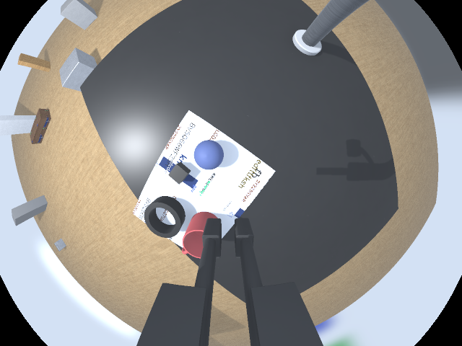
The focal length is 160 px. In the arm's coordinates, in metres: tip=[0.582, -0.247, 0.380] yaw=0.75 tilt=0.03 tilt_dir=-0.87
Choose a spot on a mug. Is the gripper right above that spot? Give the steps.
Mug: pixel (195, 237)
Where the gripper would land: (227, 166)
Error right in the image ~ -0.089 m
Error up in the image ~ -0.193 m
Image right, in the arm's axes = (cos(yaw), sin(yaw)) = (cos(0.75), sin(0.75)) = (0.732, 0.682)
Image up, in the arm's axes = (-sin(yaw), cos(yaw)) = (-0.682, 0.732)
Move = error right * image right + error up * image up = -0.089 * (0.732, 0.682) + (-0.193) * (-0.682, 0.732) = (0.066, -0.202) m
New position = tip + move = (0.582, -0.247) + (0.066, -0.202) = (0.648, -0.449) m
Length of the move = sqrt(0.066**2 + (-0.202)**2) = 0.213 m
Lined up (within 0.02 m)? 0.213 >= 0.02, so no
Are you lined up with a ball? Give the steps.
Ball: pixel (208, 154)
Where the gripper would land: (227, 166)
Error right in the image ~ -0.039 m
Error up in the image ~ 0.035 m
Image right, in the arm's axes = (cos(yaw), sin(yaw)) = (cos(0.75), sin(0.75)) = (0.732, 0.682)
Image up, in the arm's axes = (-sin(yaw), cos(yaw)) = (-0.682, 0.732)
Move = error right * image right + error up * image up = -0.039 * (0.732, 0.682) + 0.035 * (-0.682, 0.732) = (-0.052, -0.001) m
New position = tip + move = (0.582, -0.247) + (-0.052, -0.001) = (0.530, -0.248) m
Length of the move = sqrt((-0.052)**2 + (-0.001)**2) = 0.052 m
Lined up (within 0.02 m)? 0.052 >= 0.02, so no
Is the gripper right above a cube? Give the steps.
Cube: pixel (179, 172)
Where the gripper would land: (227, 166)
Error right in the image ~ -0.113 m
Error up in the image ~ -0.008 m
Image right, in the arm's axes = (cos(yaw), sin(yaw)) = (cos(0.75), sin(0.75)) = (0.732, 0.682)
Image up, in the arm's axes = (-sin(yaw), cos(yaw)) = (-0.682, 0.732)
Move = error right * image right + error up * image up = -0.113 * (0.732, 0.682) + (-0.008) * (-0.682, 0.732) = (-0.077, -0.083) m
New position = tip + move = (0.582, -0.247) + (-0.077, -0.083) = (0.505, -0.330) m
Length of the move = sqrt((-0.077)**2 + (-0.083)**2) = 0.113 m
Lined up (within 0.02 m)? 0.113 >= 0.02, so no
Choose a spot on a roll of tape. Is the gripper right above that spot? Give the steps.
Roll of tape: pixel (159, 225)
Where the gripper would land: (227, 166)
Error right in the image ~ -0.193 m
Error up in the image ~ -0.162 m
Image right, in the arm's axes = (cos(yaw), sin(yaw)) = (cos(0.75), sin(0.75)) = (0.732, 0.682)
Image up, in the arm's axes = (-sin(yaw), cos(yaw)) = (-0.682, 0.732)
Move = error right * image right + error up * image up = -0.193 * (0.732, 0.682) + (-0.162) * (-0.682, 0.732) = (-0.031, -0.250) m
New position = tip + move = (0.582, -0.247) + (-0.031, -0.250) = (0.551, -0.497) m
Length of the move = sqrt((-0.031)**2 + (-0.250)**2) = 0.252 m
Lined up (within 0.02 m)? 0.252 >= 0.02, so no
